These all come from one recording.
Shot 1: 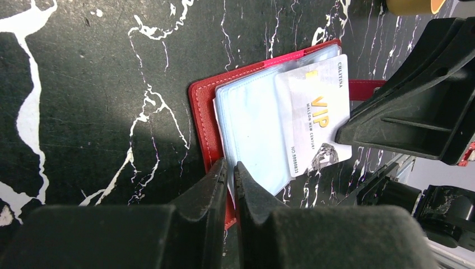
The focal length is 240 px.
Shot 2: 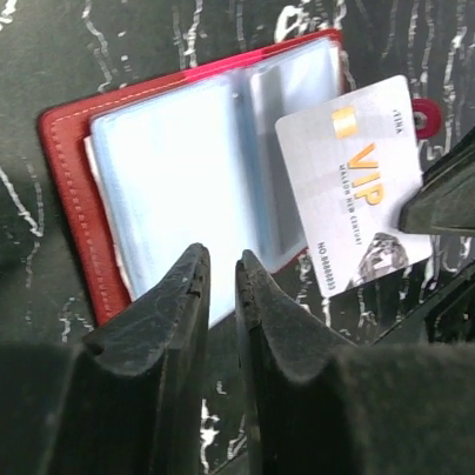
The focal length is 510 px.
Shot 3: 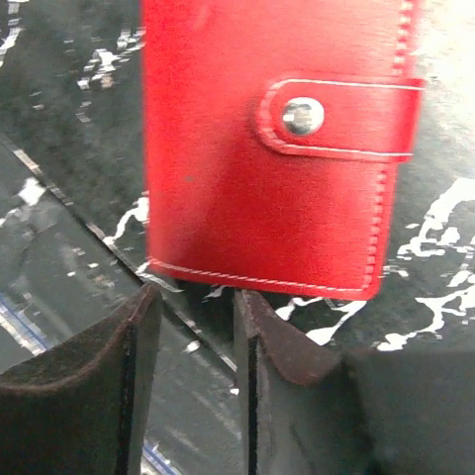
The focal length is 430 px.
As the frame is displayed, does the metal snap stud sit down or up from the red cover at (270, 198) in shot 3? up
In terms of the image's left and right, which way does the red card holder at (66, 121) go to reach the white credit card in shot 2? right
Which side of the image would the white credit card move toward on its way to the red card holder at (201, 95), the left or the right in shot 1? left
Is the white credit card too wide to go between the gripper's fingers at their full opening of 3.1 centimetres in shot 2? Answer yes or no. yes
